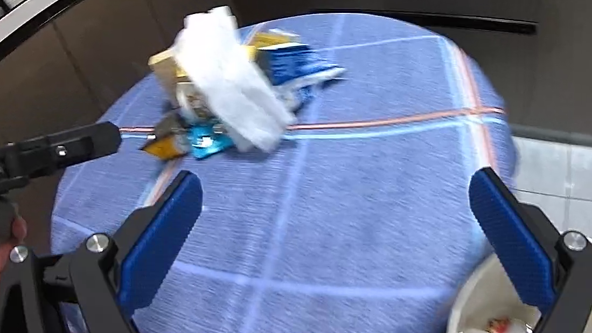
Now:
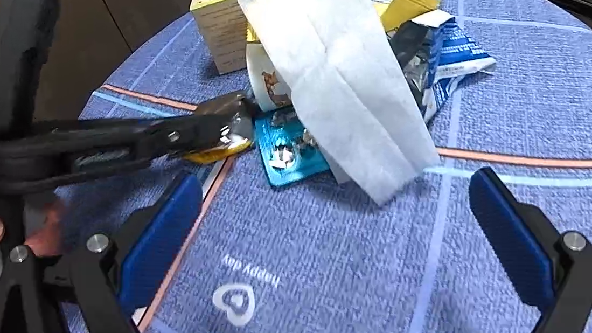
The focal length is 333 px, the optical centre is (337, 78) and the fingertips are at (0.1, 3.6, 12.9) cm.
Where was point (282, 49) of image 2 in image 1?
[199, 76]
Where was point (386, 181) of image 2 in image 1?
[265, 136]
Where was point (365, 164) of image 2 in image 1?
[250, 128]
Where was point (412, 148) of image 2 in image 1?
[273, 118]
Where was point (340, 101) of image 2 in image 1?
[231, 96]
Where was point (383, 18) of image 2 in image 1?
[248, 49]
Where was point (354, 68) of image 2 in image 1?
[235, 76]
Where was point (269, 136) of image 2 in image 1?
[194, 132]
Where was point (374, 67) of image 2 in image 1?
[243, 73]
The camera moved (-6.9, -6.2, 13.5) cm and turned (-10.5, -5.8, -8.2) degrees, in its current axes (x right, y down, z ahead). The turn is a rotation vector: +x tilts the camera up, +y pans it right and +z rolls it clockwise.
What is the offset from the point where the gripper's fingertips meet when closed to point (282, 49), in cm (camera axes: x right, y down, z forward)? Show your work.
Match in image 1: (199, 76)
Lens distortion: small
Corrected for the turn = (199, 76) rotated by (10.5, 5.8, 8.2) degrees = (240, -2)
Shift in y = -2 - 49 = -51 px
Pixels from centre = -2 - 78 = -80 px
Depth = (focal length · move down - pixels from centre · move ahead) / shift = (333 · (-6.2) - (-80) · 13.5) / (-51) = (-2064.6 - (-1080)) / (-51) = -984.6 / (-51) = 19.3 cm
Right of the camera = (x - centre x) · depth / focal length = (282 - 337) · 19.3 / 333 = -3.2 cm
Down from the camera = (y - centre y) · depth / focal length = (49 - 78) · 19.3 / 333 = -1.7 cm
From the fingertips = (right, down, depth) - fingertips = (-3.2, -1.7, 19.3) - (0.1, 3.6, 12.9) = (-3.3, -5.3, 6.4) cm
Between the fingers? no
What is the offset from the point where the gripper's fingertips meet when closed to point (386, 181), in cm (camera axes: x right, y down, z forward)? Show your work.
Match in image 1: (265, 136)
Lens distortion: small
Corrected for the turn = (265, 136) rotated by (10.5, 5.8, 8.2) degrees = (297, 66)
Shift in y = 66 - 181 = -115 px
Pixels from centre = 66 - 78 = -12 px
Depth = (focal length · move down - pixels from centre · move ahead) / shift = (333 · (-6.2) - (-12) · 13.5) / (-115) = (-2064.6 - (-162)) / (-115) = -1902.6 / (-115) = 16.5 cm
Right of the camera ≈ 2.6 cm
Down from the camera ≈ 5.4 cm
From the fingertips = (right, down, depth) - fingertips = (2.6, 5.4, 16.5) - (0.1, 3.6, 12.9) = (2.5, 1.8, 3.6) cm
Between the fingers? no
